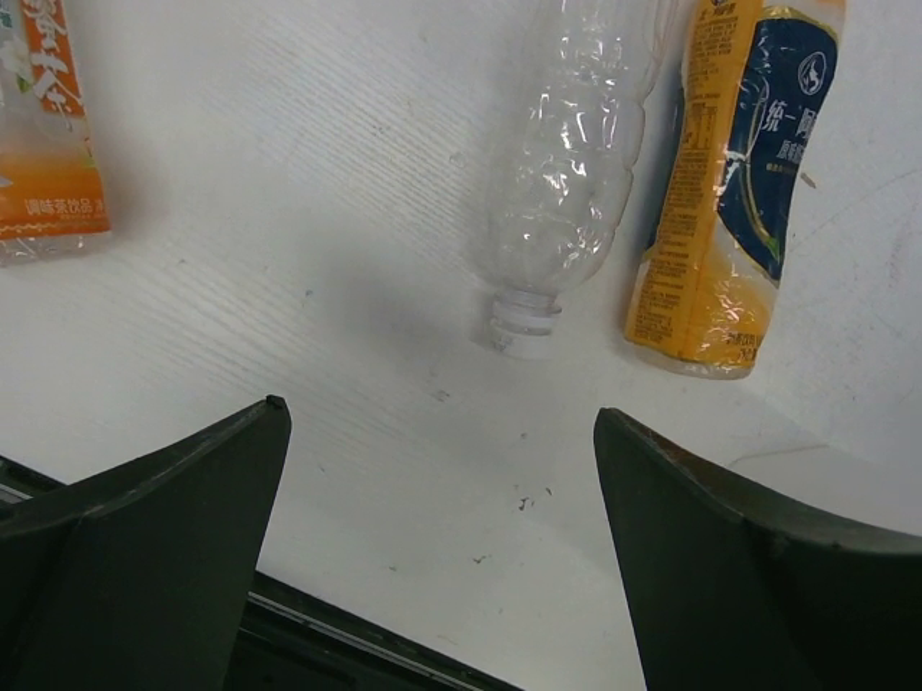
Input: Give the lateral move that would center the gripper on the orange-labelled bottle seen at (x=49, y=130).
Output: 144 mm left.
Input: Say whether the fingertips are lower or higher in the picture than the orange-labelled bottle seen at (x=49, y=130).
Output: Lower.
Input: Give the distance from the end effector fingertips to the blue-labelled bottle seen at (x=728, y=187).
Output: About 178 mm.
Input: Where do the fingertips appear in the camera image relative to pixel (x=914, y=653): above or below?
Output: Above.
